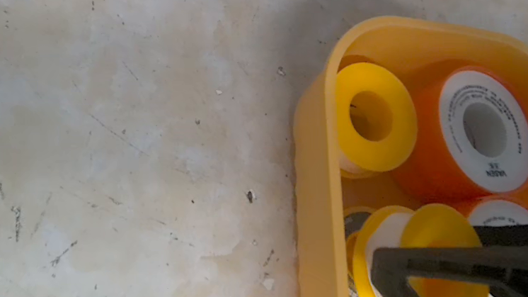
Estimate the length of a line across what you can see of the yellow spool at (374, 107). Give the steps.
Actual size: about 5.7 cm
Endpoints: (371, 63), (380, 171)
Size in the image = sqrt((380 - 371)^2 + (171 - 63)^2) = 108 px
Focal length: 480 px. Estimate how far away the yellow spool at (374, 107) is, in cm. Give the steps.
Depth = focal length * actual size / size in the image = 480 * 5.7 / 108 = 25.3 cm
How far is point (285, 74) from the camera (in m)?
0.31
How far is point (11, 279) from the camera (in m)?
0.24
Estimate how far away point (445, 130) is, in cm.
26.4
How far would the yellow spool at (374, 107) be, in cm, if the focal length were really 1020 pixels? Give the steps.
Depth = focal length * actual size / size in the image = 1020 * 5.7 / 108 = 53.8 cm
